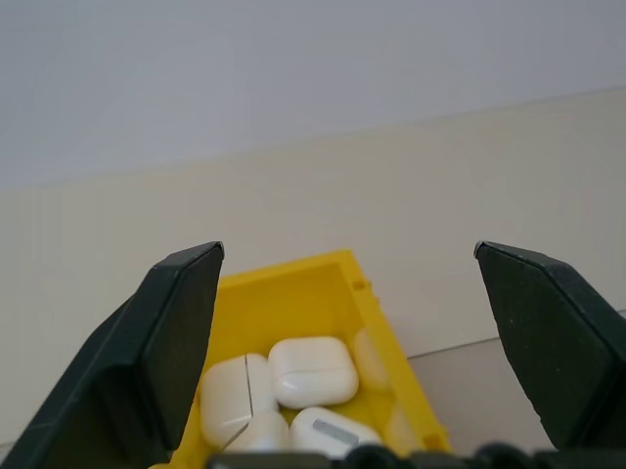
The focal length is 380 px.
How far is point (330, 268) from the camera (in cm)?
22.2
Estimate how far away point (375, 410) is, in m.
0.194
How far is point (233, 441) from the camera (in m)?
0.200
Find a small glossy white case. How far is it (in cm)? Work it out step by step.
Location: (311, 368)
Edges: (271, 376), (353, 366)
Size in pixels = sqrt((353 - 271)^2 + (376 - 366)^2) = 83 px
Actual size ≈ 4.7 cm
Depth = focal length * actual size / size in pixels = 380 * 4.7 / 83 = 21.5 cm
